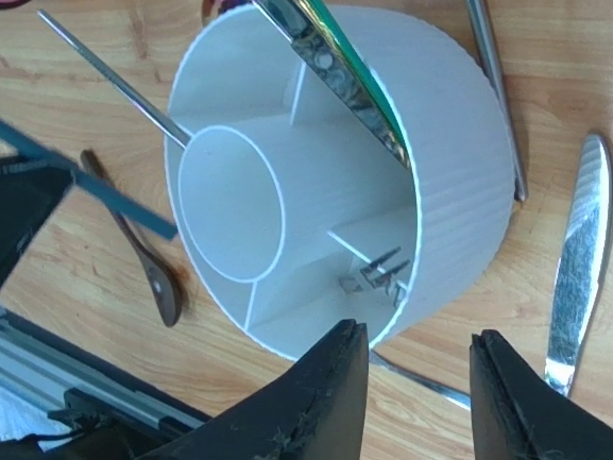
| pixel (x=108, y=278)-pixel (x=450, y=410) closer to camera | pixel (x=450, y=410) |
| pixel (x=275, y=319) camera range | 0.337 metres |
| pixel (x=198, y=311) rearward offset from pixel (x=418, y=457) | 0.130 metres |
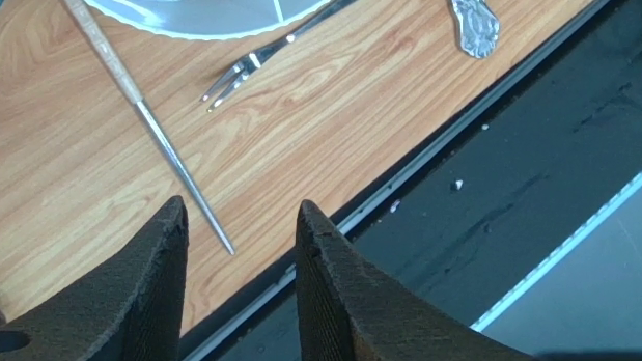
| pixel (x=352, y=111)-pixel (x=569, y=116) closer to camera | pixel (x=352, y=111) |
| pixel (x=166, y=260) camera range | 0.106 metres |
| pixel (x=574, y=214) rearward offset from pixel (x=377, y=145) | 0.086 metres |
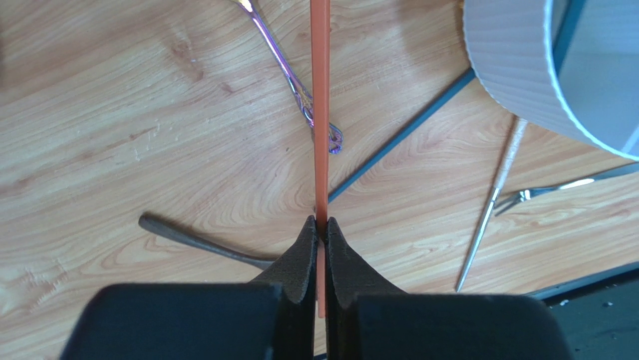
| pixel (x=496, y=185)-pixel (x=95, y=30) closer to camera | pixel (x=95, y=30) |
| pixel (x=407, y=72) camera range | 0.217 metres |
